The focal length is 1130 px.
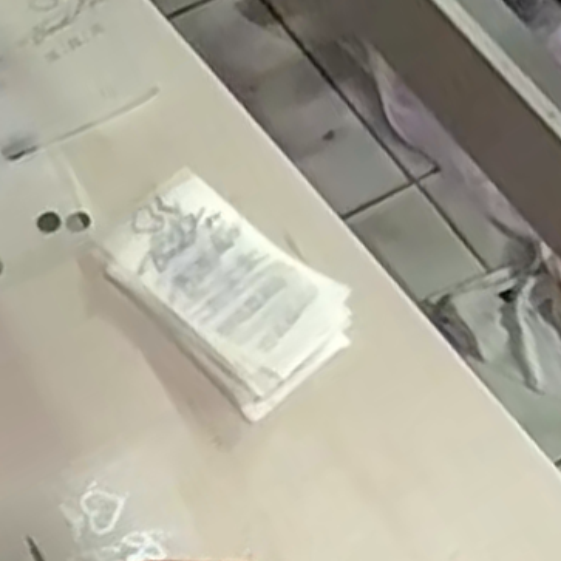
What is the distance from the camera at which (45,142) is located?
0.53 metres

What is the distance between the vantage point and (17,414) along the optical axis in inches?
18.28

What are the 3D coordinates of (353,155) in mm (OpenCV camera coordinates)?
(92, -160, 1456)

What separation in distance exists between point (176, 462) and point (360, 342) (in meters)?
0.10

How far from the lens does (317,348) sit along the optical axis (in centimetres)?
48.1

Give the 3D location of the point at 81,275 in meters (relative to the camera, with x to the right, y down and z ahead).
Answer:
(-0.087, -0.002, 0.493)

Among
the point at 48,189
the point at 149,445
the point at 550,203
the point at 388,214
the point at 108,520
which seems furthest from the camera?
the point at 388,214

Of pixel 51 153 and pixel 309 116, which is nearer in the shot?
pixel 51 153

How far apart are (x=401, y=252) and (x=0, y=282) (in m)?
0.94

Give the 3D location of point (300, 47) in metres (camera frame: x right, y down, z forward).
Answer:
(0.027, -0.314, 1.535)

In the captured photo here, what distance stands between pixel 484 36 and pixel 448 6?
29 mm

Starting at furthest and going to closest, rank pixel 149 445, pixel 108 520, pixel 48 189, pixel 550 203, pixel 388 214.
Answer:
pixel 388 214, pixel 550 203, pixel 48 189, pixel 149 445, pixel 108 520

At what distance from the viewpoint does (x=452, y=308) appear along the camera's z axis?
135.9 centimetres

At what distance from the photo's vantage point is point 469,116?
2.188 ft

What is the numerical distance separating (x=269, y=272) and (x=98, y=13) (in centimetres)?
15.6

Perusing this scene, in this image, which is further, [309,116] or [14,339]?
[309,116]

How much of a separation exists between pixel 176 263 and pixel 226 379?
0.06 m

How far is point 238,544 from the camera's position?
44.2 centimetres

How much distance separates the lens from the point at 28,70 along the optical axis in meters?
0.54

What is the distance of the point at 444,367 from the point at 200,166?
0.15m

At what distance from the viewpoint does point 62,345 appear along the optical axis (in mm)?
479

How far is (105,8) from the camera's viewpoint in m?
0.54

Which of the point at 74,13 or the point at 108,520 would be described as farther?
the point at 74,13
